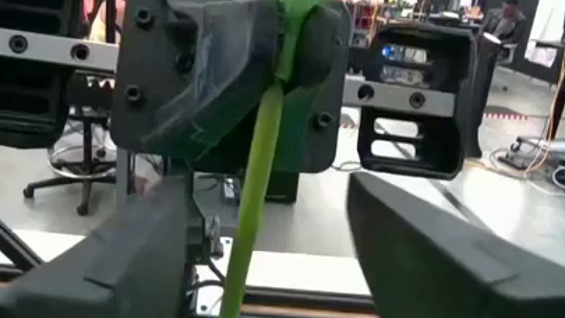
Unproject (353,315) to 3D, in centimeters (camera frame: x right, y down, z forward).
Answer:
(9.3, 21.3, 66.1)

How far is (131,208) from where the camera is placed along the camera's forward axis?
83mm

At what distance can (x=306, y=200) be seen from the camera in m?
2.876

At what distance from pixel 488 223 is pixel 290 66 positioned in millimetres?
3032

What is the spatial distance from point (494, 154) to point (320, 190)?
1.682 metres

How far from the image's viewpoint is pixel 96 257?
64 mm

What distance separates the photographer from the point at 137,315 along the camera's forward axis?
2.75 inches

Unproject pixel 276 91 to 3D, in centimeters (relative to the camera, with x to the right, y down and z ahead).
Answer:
(-0.2, -1.5, 9.8)

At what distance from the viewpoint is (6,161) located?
9.260ft

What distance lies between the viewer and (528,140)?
391.3 cm

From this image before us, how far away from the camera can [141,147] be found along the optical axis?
13.8cm

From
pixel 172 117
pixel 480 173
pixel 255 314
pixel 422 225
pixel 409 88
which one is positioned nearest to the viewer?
pixel 422 225

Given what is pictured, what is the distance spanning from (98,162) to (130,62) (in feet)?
8.791

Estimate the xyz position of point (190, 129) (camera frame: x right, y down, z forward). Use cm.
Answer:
(-2.6, -0.8, 12.4)

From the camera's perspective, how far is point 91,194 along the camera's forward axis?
2.526 m

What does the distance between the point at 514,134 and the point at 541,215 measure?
1465 millimetres

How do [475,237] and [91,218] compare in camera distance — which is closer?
[475,237]

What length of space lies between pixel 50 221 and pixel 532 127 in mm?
4137

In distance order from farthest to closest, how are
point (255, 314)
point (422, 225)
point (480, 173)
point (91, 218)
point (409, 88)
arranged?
point (480, 173) > point (91, 218) > point (255, 314) > point (409, 88) > point (422, 225)

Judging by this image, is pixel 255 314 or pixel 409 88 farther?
pixel 255 314

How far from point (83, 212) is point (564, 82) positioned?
3.468 m

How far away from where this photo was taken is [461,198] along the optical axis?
3150 mm

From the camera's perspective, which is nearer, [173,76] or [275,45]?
[275,45]
